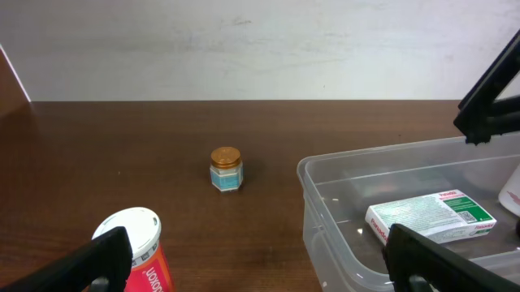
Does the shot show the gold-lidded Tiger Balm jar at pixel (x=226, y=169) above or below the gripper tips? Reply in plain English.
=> In the shot, the gold-lidded Tiger Balm jar at pixel (x=226, y=169) is above the gripper tips.
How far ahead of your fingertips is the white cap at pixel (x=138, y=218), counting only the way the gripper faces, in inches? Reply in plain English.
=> Counting only the direction the gripper points, the white cap at pixel (x=138, y=218) is ahead of the jaw tips by 2.2 in.
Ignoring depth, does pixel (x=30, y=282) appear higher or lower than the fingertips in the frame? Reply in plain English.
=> Pixel (x=30, y=282) is lower in the frame.
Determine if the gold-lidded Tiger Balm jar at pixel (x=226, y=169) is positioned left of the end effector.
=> yep
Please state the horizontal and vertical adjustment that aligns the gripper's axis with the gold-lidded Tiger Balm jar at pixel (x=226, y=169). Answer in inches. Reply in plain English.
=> The alignment correction needed for the gold-lidded Tiger Balm jar at pixel (x=226, y=169) in the end effector's frame is 1.7 in to the left and 4.1 in down.
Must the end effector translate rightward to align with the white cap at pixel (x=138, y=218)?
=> nope
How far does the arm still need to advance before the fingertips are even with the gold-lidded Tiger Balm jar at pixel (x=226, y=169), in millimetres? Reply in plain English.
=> The gripper's remaining advance to be level with the gold-lidded Tiger Balm jar at pixel (x=226, y=169) is 221 mm.
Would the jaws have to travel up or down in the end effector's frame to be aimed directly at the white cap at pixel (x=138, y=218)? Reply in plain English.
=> To aim directly at the white cap at pixel (x=138, y=218), the end effector must shift, in its own frame, down.
